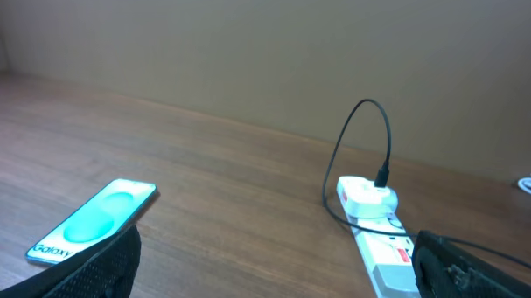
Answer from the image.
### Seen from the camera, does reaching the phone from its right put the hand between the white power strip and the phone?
Yes

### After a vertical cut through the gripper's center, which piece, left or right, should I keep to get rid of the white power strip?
Left

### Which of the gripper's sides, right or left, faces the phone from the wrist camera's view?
Left

